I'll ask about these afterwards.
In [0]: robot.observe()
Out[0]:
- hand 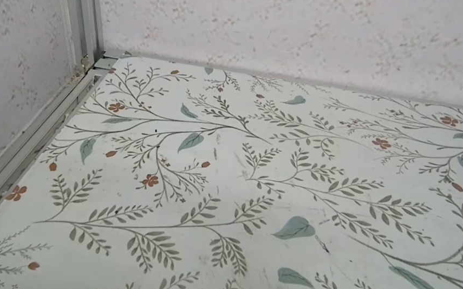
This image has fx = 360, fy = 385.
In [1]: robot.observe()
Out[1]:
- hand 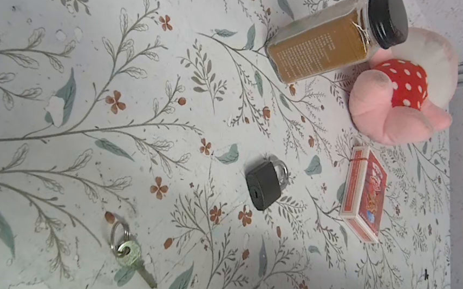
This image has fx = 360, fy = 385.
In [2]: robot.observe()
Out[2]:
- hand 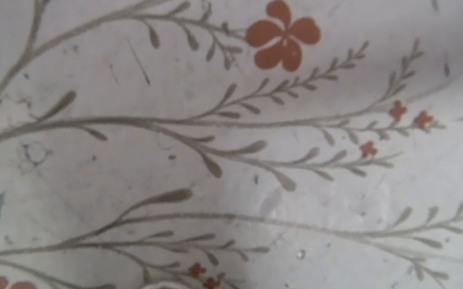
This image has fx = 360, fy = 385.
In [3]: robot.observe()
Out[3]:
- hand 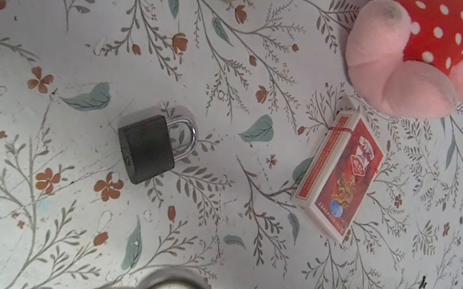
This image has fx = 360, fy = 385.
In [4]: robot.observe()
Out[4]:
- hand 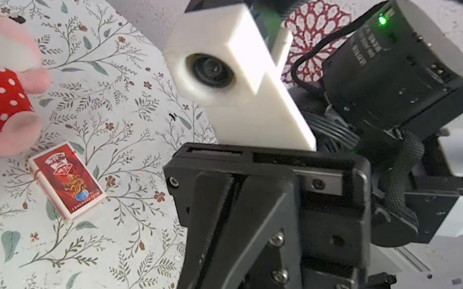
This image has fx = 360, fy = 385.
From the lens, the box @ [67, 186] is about 16.6 inches away.
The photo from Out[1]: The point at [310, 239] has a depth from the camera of 15.0 inches.
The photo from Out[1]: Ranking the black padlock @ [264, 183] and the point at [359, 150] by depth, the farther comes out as the point at [359, 150].
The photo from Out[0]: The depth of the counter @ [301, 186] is 12.4 inches.
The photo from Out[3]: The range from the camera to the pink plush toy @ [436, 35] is 11.8 inches.
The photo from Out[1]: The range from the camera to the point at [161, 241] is 9.6 inches.
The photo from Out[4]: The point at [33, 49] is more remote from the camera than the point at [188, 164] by 9.4 inches.
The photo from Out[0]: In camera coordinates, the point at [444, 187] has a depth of 13.3 inches.
